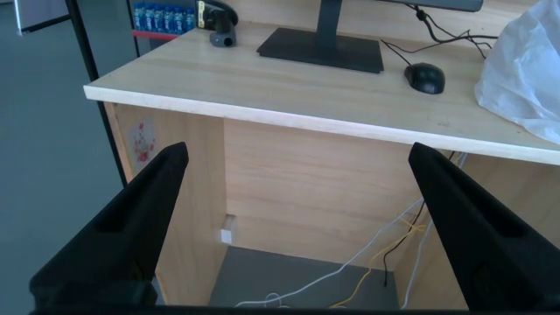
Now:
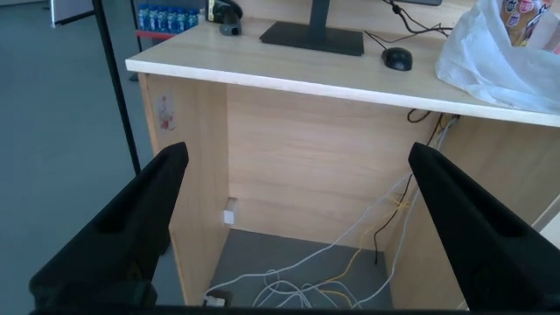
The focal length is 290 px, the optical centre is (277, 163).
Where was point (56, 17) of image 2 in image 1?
[22, 24]
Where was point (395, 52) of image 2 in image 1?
[423, 69]
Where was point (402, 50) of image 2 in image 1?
[431, 67]
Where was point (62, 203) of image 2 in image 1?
[51, 216]
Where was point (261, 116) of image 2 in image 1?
[261, 131]
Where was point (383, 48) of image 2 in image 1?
[406, 63]
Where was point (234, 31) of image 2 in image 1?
[226, 42]
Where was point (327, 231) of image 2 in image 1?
[333, 250]
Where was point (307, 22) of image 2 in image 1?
[314, 28]
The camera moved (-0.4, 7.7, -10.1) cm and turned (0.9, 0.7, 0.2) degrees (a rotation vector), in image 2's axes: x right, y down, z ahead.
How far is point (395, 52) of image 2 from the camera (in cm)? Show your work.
Match in image 1: (423, 69)
Lens distortion: small
Without the rotation = (423, 69) rotated by (-0.9, -0.7, -0.2) degrees = (418, 74)
Shift in x = 418 - 395 = 23 px
Pixels from centre = 418 - 277 = 141 px
Depth = (focal length × move right - pixels from centre × move ahead) / shift = (290 × (-0.4) - 141 × (-10.1)) / 23 = (-116 - (-1424.1)) / 23 = 1308.1 / 23 = 56.9 cm
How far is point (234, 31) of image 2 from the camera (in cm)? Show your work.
Match in image 1: (226, 42)
Lens distortion: small
Without the rotation = (226, 42) rotated by (-0.9, -0.7, -0.2) degrees = (222, 47)
Shift in y = 47 - 31 = 16 px
Pixels from centre = 47 - 163 = -116 px
Depth = (focal length × move down - pixels from centre × move ahead) / shift = (290 × 7.7 - (-116) × (-10.1)) / 16 = (2233 - 1171.6) / 16 = 1061.4 / 16 = 66.3 cm
